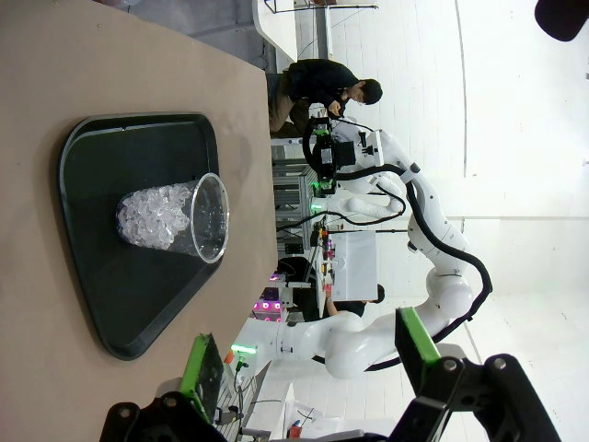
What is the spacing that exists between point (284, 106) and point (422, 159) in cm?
220.5

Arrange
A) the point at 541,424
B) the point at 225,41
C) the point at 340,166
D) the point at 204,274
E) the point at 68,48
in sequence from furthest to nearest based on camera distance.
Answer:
the point at 225,41
the point at 340,166
the point at 204,274
the point at 68,48
the point at 541,424

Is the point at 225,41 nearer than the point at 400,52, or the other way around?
the point at 225,41

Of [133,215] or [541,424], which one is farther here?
[133,215]

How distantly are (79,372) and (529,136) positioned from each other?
4634 mm

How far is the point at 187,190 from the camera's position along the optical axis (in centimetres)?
30.4

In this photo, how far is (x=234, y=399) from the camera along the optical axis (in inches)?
37.15

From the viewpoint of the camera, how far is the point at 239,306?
722 millimetres

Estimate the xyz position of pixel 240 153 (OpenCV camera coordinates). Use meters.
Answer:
(-0.137, -0.188, 0.699)

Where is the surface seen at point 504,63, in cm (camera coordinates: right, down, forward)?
(248.3, -216.0, 314.8)

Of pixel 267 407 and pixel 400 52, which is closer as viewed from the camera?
pixel 267 407

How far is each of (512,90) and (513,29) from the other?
84.2 centimetres

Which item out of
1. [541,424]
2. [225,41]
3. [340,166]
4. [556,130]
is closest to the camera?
[541,424]

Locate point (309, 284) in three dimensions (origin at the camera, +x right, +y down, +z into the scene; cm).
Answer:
(5.5, 38.8, 280.3)

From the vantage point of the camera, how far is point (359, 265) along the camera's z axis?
8.926 feet

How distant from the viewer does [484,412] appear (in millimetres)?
98

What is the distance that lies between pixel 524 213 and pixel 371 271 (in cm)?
266.2

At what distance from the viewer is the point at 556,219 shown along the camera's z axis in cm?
362.9

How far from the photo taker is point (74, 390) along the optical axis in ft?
0.826

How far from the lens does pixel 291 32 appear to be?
3.500ft

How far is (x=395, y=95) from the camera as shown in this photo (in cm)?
359.3

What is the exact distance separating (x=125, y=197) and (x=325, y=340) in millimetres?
722

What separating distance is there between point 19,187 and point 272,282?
8.849ft
